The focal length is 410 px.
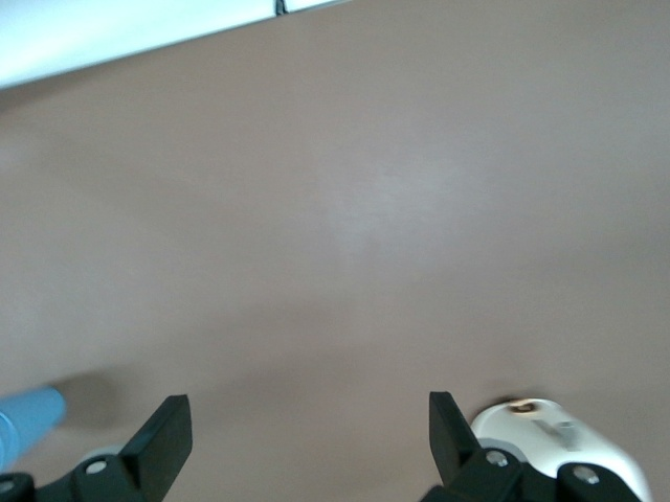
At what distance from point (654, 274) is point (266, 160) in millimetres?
578

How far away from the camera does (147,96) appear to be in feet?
1.834

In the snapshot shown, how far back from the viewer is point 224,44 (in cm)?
56.1

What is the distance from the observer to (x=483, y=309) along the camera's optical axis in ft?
1.877

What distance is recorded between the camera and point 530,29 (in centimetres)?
57.1

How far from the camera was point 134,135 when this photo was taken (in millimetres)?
559

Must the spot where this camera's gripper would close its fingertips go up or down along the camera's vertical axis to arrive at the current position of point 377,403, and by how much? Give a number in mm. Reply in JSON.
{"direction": "down", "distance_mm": 153}

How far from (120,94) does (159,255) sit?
231 millimetres

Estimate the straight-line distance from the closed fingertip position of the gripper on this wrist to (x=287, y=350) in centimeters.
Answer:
41.5

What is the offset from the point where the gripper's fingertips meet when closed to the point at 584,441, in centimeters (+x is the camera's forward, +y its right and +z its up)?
(27.3, 28.0, -14.7)

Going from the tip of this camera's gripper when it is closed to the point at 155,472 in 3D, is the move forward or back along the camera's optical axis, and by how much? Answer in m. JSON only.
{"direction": "back", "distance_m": 0.044}

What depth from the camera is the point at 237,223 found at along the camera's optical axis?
22.18 inches

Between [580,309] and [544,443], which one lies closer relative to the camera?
[544,443]

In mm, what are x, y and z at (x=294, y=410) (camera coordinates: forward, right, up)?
(568, -60, -222)

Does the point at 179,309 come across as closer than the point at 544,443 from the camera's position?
No

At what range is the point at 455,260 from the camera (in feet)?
1.873

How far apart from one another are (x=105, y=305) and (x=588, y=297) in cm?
68.3

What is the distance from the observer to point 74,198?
1.826 ft

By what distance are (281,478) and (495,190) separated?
507 mm

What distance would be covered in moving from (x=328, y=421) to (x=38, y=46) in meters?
0.655

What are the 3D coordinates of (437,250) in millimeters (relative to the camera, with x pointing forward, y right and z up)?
(570, 140, 3)

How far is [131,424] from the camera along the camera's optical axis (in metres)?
0.561

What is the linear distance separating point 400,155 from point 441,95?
0.103 meters

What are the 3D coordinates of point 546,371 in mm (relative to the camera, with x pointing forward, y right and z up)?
(575, 299, -171)
